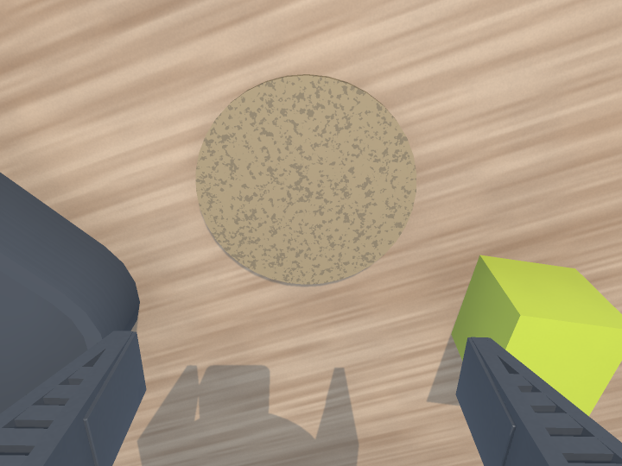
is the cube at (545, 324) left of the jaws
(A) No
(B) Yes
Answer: A
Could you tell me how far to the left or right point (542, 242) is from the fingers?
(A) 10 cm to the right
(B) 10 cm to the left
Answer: A
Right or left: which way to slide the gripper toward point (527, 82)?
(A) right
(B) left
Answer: A
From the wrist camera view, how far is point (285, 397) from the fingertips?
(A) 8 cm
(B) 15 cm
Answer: B
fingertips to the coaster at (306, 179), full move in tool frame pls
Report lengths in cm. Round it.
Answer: 0 cm to the right, 1 cm up, 10 cm forward
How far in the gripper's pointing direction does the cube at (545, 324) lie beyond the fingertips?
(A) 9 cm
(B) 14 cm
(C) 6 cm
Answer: C
